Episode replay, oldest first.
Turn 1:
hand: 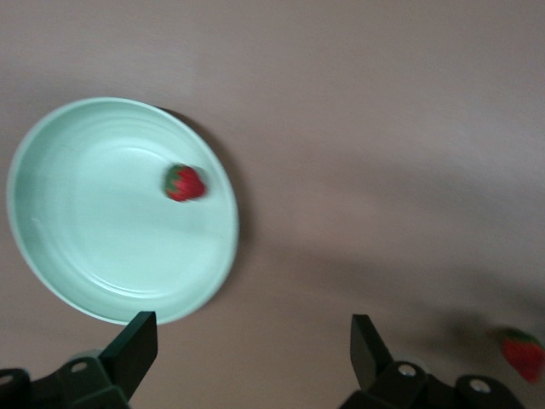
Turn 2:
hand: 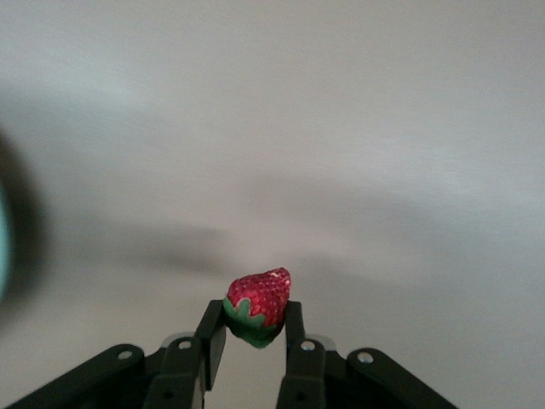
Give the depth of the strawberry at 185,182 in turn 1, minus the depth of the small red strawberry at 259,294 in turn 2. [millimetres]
116 millimetres.
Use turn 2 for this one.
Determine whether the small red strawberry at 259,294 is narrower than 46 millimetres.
Yes.
